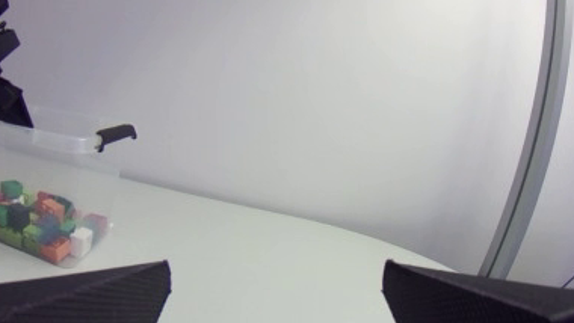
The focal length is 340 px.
What's the camera's distance to the container at (38, 169)? In centimeters, please.
=> 32.9cm
How far does the bricks at (30, 219) lie from the point of view of this shot? In centimeters, please.
=> 34.7cm
From this vantage point, how far off is the spot at (195, 47)? In centimeters, please.
=> 74.6cm
